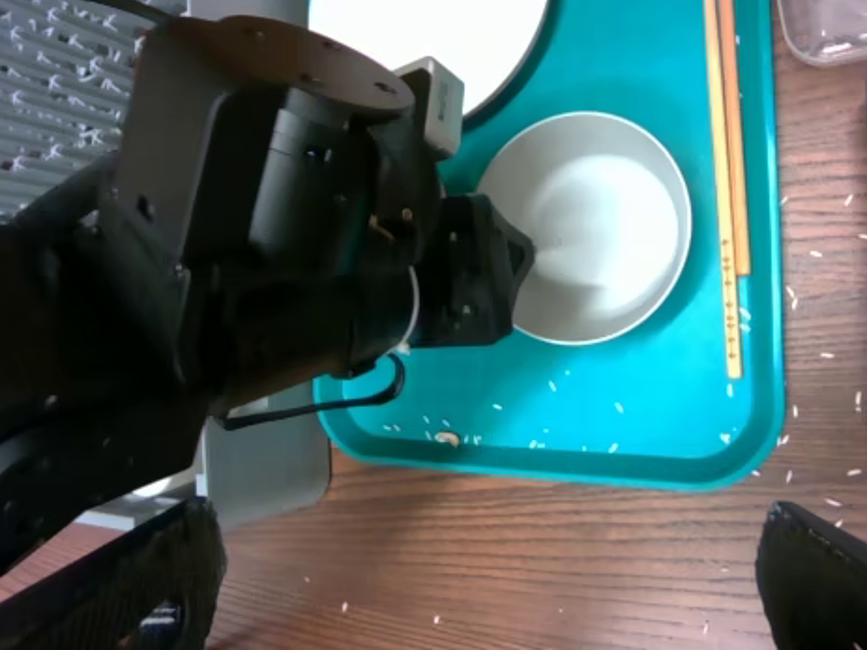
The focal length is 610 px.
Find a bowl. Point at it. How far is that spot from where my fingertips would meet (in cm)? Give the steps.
Where the fingertips would meet: pixel (485, 533), depth ≈ 9.5 cm
Bowl: pixel (581, 182), depth ≈ 35.6 cm
Forward = object depth − fingertip depth = 35.6 − 9.5 = 26.1 cm
Right of the fingertips ≈ 5.6 cm
Down from the fingertips ≈ -11.0 cm
Straight-line distance = √(forward² + right² + down²) = √(26.1² + 5.6² + (-11.0)²) = 28.9 cm
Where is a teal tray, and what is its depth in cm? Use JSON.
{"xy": [690, 433], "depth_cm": 33.1}
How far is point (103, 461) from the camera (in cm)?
15.7
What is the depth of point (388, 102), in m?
0.170
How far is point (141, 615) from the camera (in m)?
0.075
